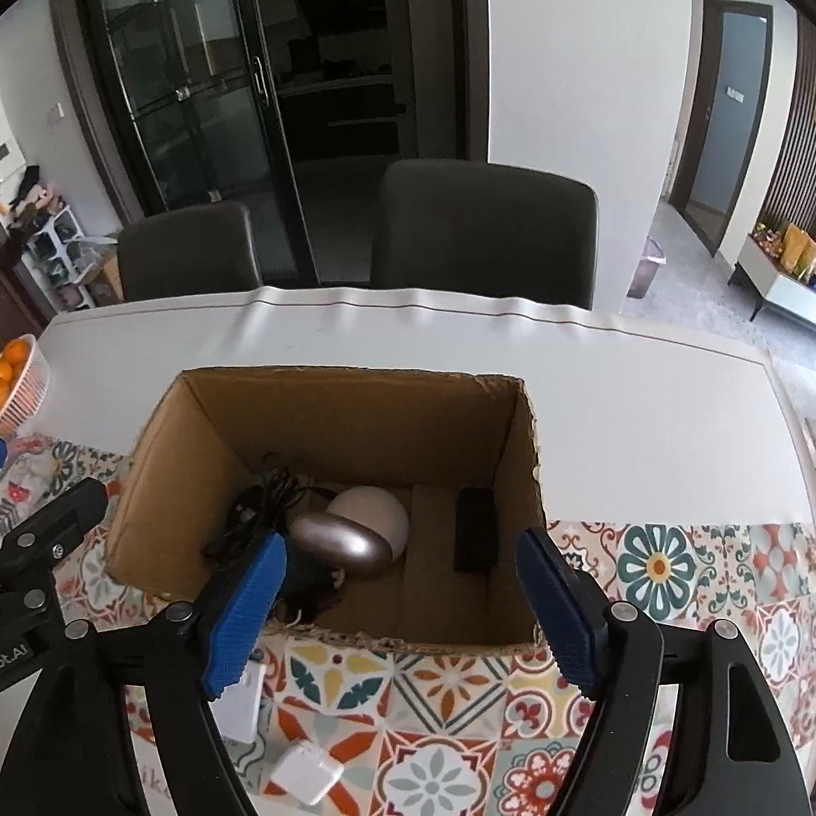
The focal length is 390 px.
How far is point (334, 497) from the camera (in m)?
0.315
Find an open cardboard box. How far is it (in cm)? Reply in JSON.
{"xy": [194, 465], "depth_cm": 27.0}
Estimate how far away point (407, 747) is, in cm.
23.0
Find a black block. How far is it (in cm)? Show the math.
Location: (475, 528)
Endpoints: (475, 574), (478, 487)
Size in the image = √((478 - 475)² + (574 - 487)²) = 87 px
Real size ≈ 7.2 cm
Depth = focal length × real size / size in the image = 390 × 7.2 / 87 = 32.3 cm
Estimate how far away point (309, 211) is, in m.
2.197
